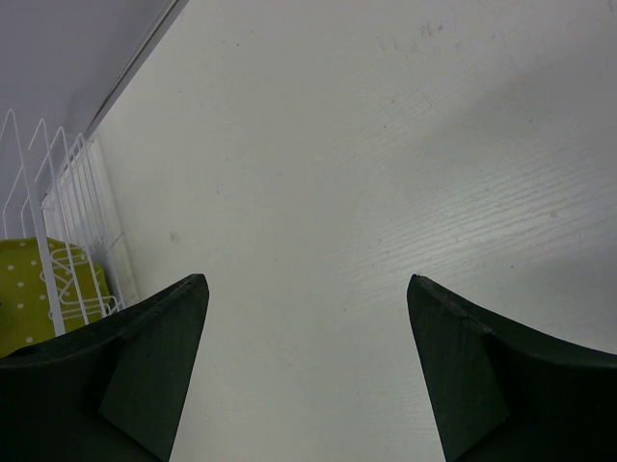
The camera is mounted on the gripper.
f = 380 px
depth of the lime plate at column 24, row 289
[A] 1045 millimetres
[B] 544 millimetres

B

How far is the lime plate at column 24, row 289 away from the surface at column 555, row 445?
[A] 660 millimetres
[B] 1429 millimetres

A

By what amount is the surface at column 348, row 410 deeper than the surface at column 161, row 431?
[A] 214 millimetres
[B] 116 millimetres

A

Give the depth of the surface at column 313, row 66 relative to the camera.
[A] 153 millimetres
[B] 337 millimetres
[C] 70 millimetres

B

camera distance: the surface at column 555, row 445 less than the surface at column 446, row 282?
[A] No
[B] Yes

B

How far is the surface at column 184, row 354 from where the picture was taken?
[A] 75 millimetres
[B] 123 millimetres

B

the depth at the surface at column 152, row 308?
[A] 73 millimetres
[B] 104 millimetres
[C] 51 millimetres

B

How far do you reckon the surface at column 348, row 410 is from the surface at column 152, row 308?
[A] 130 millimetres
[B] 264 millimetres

B

